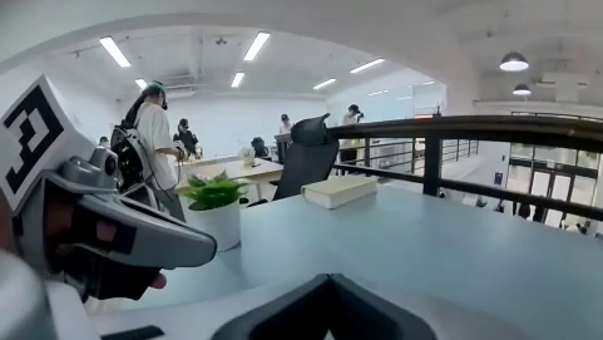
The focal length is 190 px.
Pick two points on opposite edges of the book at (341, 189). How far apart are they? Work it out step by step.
Actual span: about 23.6 cm
Endpoints: (308, 200), (375, 179)
Span in pixels = sqrt((375 - 308)^2 + (200 - 179)^2) = 70 px
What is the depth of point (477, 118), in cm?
47.9
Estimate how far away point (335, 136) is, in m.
1.038
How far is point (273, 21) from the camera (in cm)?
152.4
